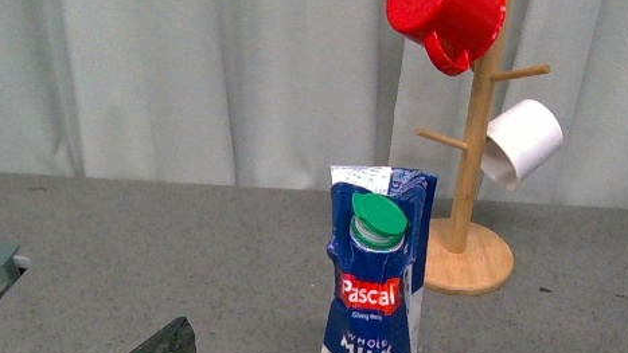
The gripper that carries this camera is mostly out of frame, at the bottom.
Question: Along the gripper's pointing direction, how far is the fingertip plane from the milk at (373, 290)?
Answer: Approximately 16.5cm.

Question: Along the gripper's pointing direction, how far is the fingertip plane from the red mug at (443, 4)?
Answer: Approximately 34.0cm.

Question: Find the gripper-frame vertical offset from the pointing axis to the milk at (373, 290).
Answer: 10.6cm down.

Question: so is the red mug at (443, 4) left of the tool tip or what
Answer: no

